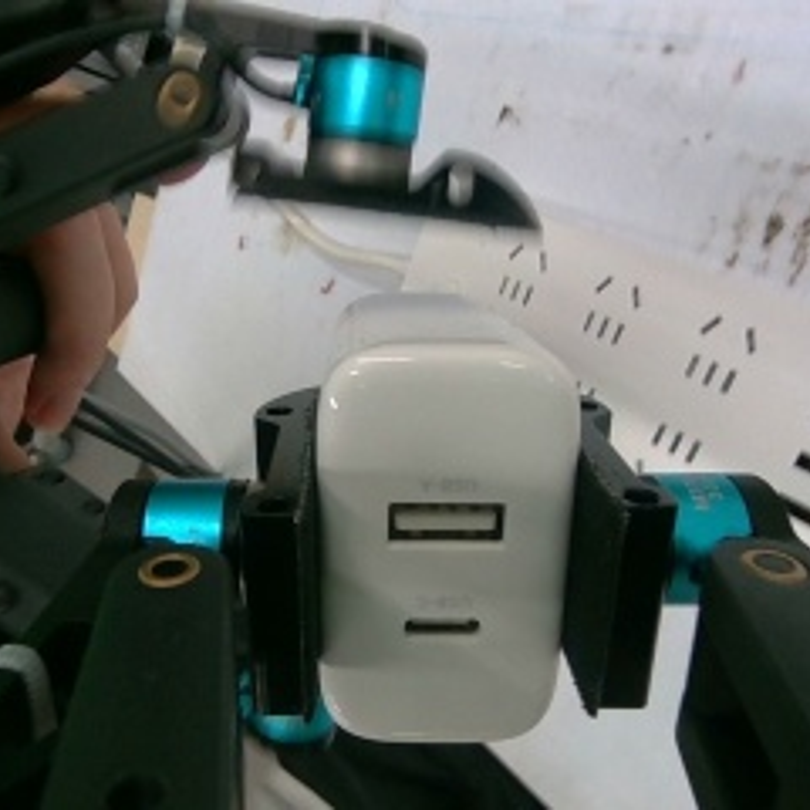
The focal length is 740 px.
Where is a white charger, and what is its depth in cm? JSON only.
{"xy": [447, 410], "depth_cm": 8.3}
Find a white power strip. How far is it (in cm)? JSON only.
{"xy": [754, 383], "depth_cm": 22.6}
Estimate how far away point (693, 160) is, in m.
0.273
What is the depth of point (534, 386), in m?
0.083
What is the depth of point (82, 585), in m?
0.077
